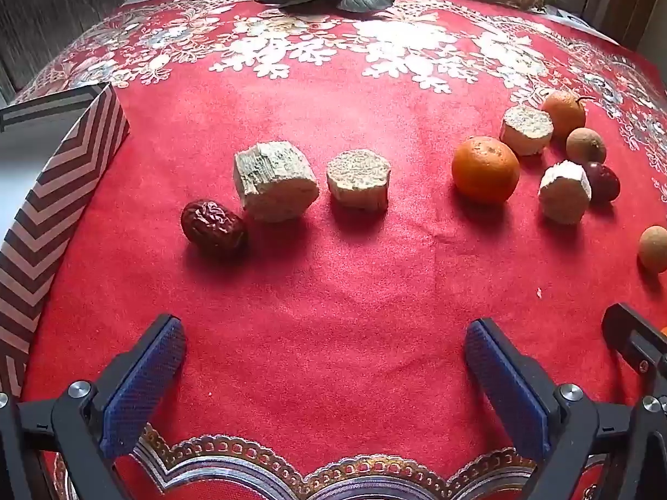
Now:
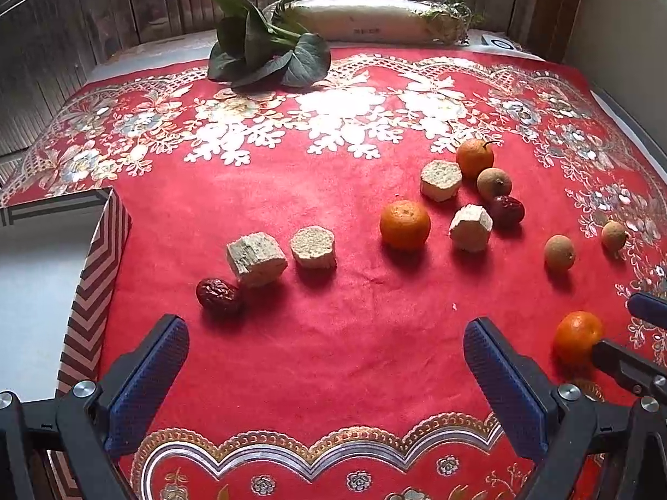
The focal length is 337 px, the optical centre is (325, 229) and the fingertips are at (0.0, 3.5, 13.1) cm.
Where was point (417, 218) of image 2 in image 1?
[506, 161]
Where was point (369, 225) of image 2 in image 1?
[436, 165]
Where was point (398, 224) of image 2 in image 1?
[481, 164]
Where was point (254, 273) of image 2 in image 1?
[267, 197]
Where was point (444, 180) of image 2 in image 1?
[531, 129]
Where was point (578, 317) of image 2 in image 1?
out of view
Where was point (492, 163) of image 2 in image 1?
[584, 124]
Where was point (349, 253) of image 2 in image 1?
[406, 195]
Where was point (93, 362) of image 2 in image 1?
[36, 297]
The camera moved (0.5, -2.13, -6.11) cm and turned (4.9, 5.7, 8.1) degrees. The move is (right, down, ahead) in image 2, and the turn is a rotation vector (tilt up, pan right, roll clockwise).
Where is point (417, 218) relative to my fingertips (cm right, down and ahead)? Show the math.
In image 1: (506, 161)
Lens distortion: too large to triangulate
Depth ~ 19.9 cm
Right of the camera ~ 5.6 cm
Down from the camera ~ -0.7 cm
From the fingertips = (right, down, depth) - fingertips = (5.6, -0.7, 19.9) - (0.0, 3.5, 13.1) = (5.6, -4.2, 6.8) cm
Would the fingertips close on that exact spot? no
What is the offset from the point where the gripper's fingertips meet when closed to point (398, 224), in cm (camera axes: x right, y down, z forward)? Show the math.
In image 1: (481, 164)
Lens distortion: too large to triangulate
Depth ~ 20.0 cm
Right of the camera = (x - centre x) * depth / focal length = (398 - 325) * 20.0 / 337 = 4.3 cm
Down from the camera = (y - centre y) * depth / focal length = (224 - 229) * 20.0 / 337 = -0.3 cm
From the fingertips = (right, down, depth) - fingertips = (4.3, -0.3, 20.0) - (0.0, 3.5, 13.1) = (4.3, -3.8, 6.9) cm
Would the fingertips close on that exact spot? no
